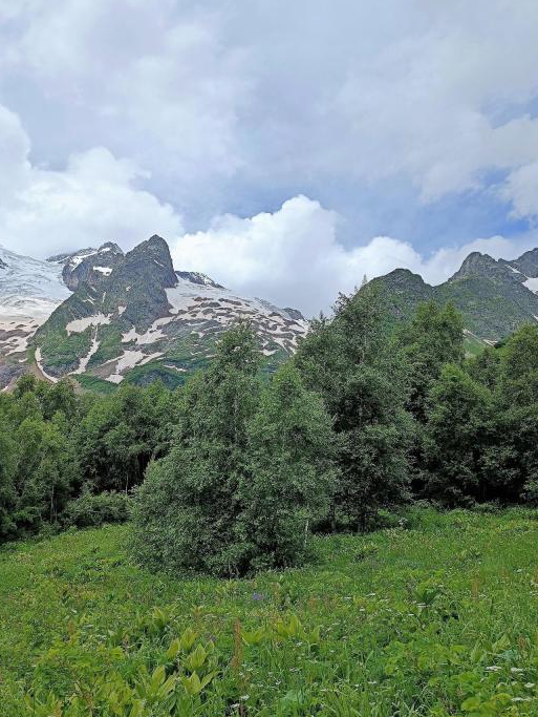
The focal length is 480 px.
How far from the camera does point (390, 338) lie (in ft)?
104

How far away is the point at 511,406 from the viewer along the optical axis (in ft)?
127

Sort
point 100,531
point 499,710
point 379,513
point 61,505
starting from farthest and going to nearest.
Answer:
point 61,505 → point 100,531 → point 379,513 → point 499,710

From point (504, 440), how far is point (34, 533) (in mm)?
46499

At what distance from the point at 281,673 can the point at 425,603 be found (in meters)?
3.24

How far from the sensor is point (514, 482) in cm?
3669

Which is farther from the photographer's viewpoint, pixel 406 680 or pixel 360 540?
pixel 360 540

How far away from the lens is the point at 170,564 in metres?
20.1

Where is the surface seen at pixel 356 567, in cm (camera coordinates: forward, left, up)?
(1665, -296, -712)

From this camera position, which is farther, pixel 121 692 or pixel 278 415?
pixel 278 415

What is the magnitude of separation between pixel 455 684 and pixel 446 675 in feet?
0.91

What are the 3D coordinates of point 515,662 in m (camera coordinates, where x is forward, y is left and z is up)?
(4.84, -2.40, -2.97)

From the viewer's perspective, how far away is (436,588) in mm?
8263

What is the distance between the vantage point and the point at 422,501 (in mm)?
36577

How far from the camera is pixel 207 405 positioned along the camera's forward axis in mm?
21833

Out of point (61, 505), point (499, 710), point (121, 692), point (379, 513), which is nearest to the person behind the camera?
point (499, 710)

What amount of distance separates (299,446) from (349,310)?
1172 centimetres

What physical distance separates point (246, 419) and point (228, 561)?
583 centimetres

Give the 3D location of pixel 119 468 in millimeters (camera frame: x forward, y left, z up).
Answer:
(70341, 21958, -16167)

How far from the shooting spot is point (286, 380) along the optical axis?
23.0 metres

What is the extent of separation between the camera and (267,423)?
69.4ft

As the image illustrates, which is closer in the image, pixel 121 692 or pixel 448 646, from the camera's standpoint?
pixel 121 692

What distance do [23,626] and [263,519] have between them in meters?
9.67
